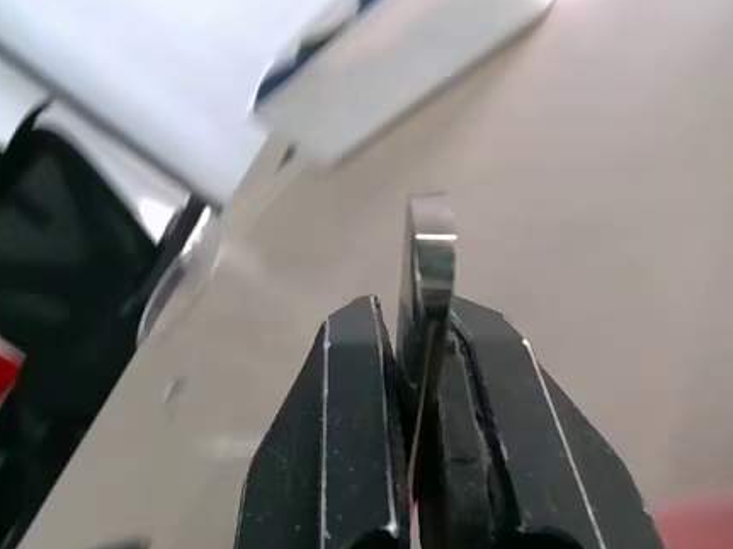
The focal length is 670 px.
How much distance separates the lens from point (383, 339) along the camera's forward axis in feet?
0.253

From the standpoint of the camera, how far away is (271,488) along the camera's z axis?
0.203ft

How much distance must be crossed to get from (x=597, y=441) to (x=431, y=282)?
0.88 inches

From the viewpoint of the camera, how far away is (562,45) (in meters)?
0.403

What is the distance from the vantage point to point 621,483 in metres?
0.063

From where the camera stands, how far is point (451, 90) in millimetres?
491

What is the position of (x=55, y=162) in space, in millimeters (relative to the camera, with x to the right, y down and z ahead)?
(-508, -183, 1062)

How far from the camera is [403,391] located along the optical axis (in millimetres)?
72

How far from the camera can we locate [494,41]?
0.455 metres

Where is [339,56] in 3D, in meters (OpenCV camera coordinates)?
(-0.020, -0.158, 0.482)

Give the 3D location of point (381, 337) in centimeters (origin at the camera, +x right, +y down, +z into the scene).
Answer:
(0.2, 0.7, 7.7)

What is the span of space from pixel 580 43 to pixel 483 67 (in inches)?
3.64

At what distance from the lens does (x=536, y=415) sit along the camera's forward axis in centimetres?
6.6

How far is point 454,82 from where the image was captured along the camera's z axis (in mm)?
488
